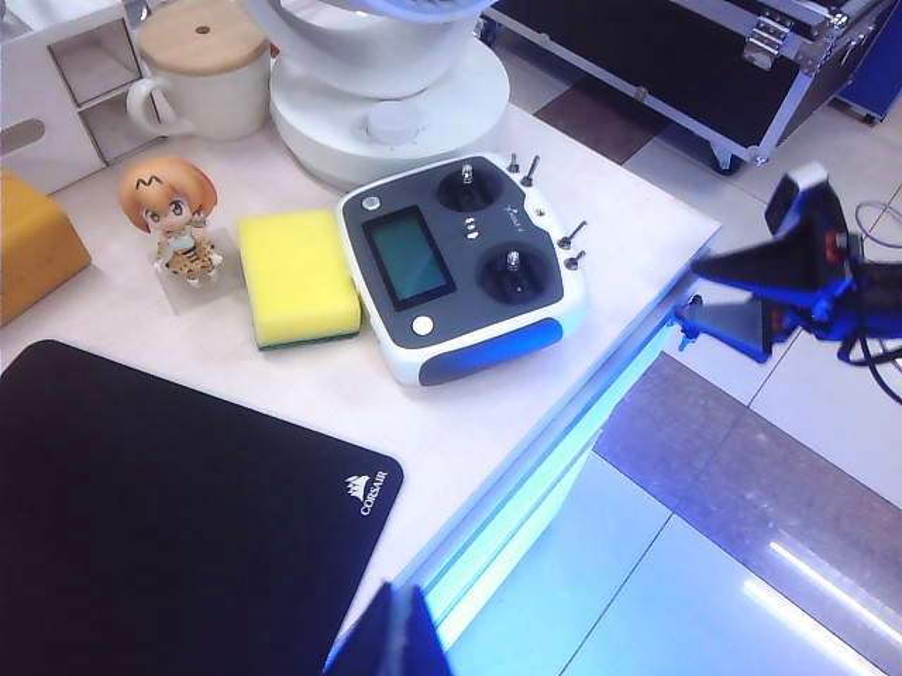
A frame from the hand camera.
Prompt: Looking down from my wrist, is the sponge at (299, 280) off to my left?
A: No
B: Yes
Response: B

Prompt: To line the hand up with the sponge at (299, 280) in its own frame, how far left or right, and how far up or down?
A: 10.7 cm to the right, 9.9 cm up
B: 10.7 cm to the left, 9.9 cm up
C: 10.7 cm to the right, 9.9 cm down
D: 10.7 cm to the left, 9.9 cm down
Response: D

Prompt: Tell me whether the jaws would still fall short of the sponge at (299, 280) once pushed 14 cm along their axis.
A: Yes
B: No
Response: A

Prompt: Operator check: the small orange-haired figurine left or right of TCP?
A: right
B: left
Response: B

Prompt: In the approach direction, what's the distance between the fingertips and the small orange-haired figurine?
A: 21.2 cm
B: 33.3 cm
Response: B

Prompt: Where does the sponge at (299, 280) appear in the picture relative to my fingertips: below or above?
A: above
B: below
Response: A

